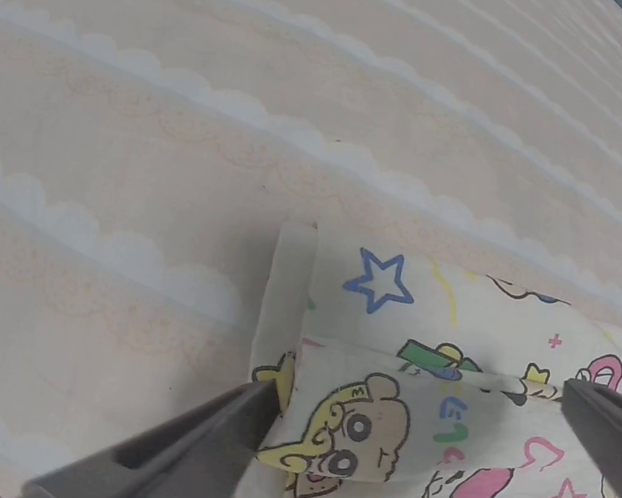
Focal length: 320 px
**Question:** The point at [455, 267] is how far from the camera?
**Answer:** Estimated at 13.1 cm.

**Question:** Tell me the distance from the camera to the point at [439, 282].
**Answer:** About 12.6 cm.

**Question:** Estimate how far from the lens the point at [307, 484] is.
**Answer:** About 9.5 cm.

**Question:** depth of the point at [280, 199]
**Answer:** I'd say 13.1 cm.

